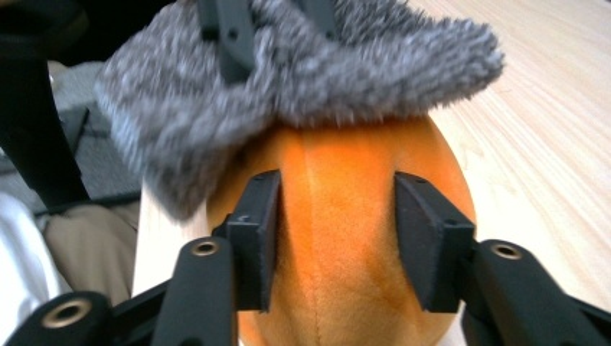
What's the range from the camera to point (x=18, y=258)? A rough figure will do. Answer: about 24 cm
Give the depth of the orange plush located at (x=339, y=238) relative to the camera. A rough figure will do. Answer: about 9 cm
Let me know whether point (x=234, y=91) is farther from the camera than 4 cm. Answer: yes
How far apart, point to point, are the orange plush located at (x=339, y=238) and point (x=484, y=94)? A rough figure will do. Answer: about 27 cm
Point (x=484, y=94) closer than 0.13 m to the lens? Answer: no
